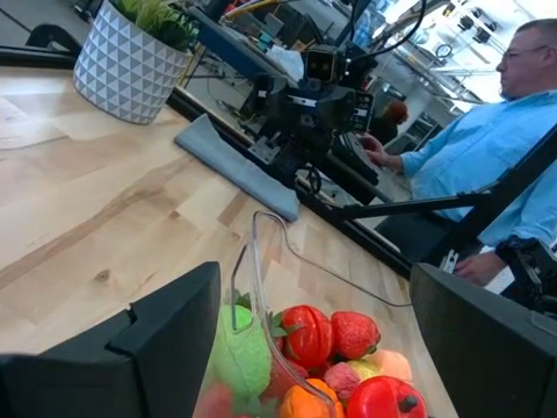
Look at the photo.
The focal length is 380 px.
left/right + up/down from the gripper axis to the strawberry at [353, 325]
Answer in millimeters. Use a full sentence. To center the strawberry at [353, 325] on the tool axis, the gripper moves 49 mm to the right and 141 mm down.
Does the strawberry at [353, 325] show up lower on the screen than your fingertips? Yes.
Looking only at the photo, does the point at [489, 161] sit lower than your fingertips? No.
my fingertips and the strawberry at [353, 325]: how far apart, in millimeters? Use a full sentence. Distance from the claw tips to the strawberry at [353, 325] is estimated at 224 mm.
